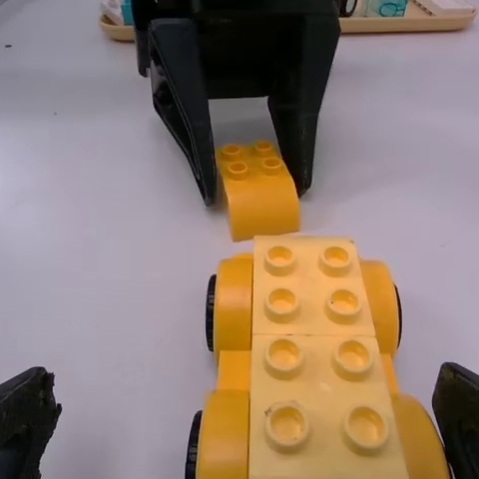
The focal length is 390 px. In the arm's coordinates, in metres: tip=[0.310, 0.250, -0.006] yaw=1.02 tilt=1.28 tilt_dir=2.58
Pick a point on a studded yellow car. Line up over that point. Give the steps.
Studded yellow car: pixel (315, 394)
Spot straight below the gripper: (244, 387)
Error right in the image ≈ 0.016 m
Error up in the image ≈ -0.004 m
Image right, in the arm's axes = (cos(yaw), sin(yaw)) = (cos(1.02), sin(1.02)) = (0.523, 0.852)
Image up, in the arm's axes = (-sin(yaw), cos(yaw)) = (-0.852, 0.523)
Move = error right × image right + error up × image up = 0.016 × (0.523, 0.852) + (-0.004) × (-0.852, 0.523) = (0.012, 0.012) m
New position = tip + move = (0.310, 0.250) + (0.012, 0.012) = (0.322, 0.262) m
Distance to move = √(0.012² + 0.012²) = 0.017 m
Lined up already (within 0.02 m)? 0.017 < 0.02, so yes
